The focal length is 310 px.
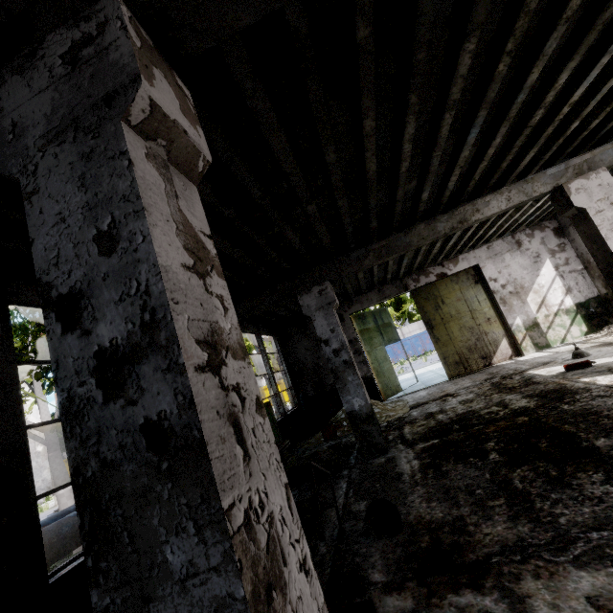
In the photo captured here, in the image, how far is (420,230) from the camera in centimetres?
686

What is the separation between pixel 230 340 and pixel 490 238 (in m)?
13.0

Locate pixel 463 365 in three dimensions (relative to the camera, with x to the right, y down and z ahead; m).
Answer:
(6.22, 2.34, 12.17)

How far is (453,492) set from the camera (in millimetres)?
4043

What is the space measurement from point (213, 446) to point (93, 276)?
0.79 metres

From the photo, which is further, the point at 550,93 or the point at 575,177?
the point at 575,177

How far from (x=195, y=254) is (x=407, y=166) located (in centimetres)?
431

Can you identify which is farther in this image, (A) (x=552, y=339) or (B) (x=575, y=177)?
(A) (x=552, y=339)

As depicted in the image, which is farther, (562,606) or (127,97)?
(562,606)

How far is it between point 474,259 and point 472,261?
139 mm

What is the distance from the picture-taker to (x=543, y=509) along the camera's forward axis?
3.14 m

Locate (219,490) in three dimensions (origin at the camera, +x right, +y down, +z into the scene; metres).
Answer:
(-0.27, 0.58, 0.97)

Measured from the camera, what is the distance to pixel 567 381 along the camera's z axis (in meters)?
6.83

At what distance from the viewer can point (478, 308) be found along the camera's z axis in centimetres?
1232

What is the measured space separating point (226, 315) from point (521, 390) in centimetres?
838

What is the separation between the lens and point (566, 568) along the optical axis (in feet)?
7.88

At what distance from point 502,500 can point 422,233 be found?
16.8 ft

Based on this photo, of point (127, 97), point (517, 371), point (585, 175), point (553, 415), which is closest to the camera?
point (127, 97)

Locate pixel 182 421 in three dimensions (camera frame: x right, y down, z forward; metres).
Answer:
(-0.41, 0.38, 1.02)

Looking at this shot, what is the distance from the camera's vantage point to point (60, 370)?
1159mm

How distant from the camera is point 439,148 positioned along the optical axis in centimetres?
455

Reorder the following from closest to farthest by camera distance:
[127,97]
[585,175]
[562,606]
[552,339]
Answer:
[127,97], [562,606], [585,175], [552,339]

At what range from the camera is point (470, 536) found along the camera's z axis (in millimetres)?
3123
